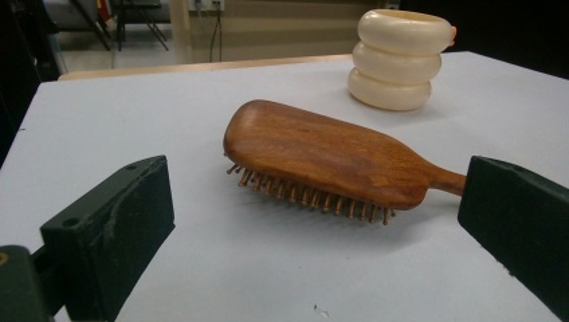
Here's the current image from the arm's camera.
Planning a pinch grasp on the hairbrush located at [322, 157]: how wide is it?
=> I'd say 5.9 cm.
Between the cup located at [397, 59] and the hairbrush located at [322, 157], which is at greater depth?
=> It's the cup.
